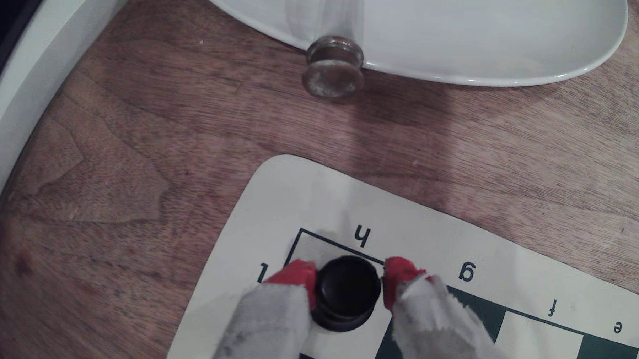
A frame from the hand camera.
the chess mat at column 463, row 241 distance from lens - 139 millimeters
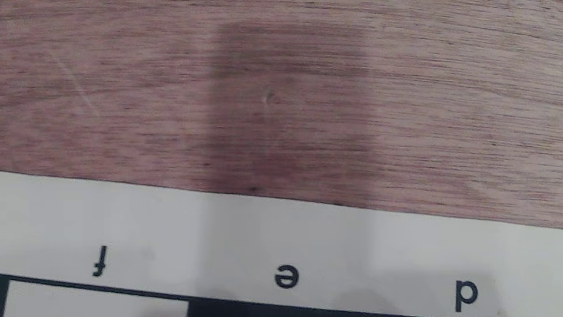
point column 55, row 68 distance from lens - 162 millimeters
